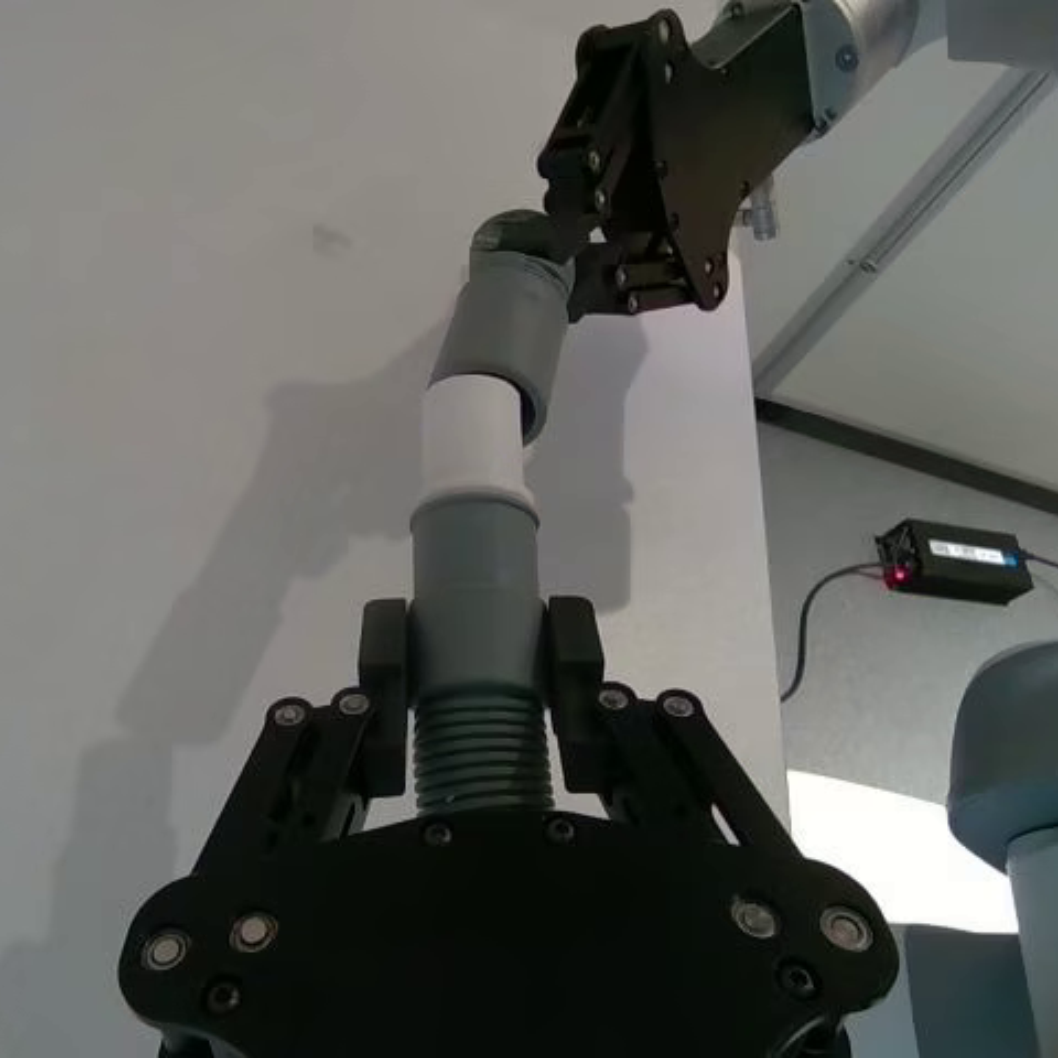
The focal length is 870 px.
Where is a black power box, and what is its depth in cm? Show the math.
Position in the image: (926, 556)
Edges: (879, 552), (1027, 571)
Apparent size = √((1027 - 879)² + (571 - 552)²) = 149 px
Actual size ≈ 26.4 cm
Distance from the camera = focal length × actual size / apparent size = 870 × 26.4 / 149 = 154.1 cm
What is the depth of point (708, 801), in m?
0.143
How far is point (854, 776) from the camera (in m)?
1.209
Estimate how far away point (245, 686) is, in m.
0.269
